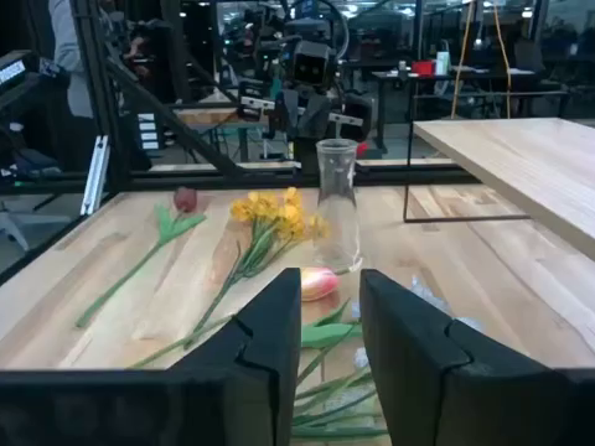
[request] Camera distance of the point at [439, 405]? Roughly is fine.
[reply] 0.06 m
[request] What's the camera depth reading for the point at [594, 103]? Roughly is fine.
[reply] 3.91 m
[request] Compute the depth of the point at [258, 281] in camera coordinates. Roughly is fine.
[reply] 0.46 m
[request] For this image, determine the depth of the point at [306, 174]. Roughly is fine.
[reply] 0.76 m
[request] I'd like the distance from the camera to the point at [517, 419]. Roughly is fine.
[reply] 0.04 m
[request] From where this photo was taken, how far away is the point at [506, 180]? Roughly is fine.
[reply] 0.32 m
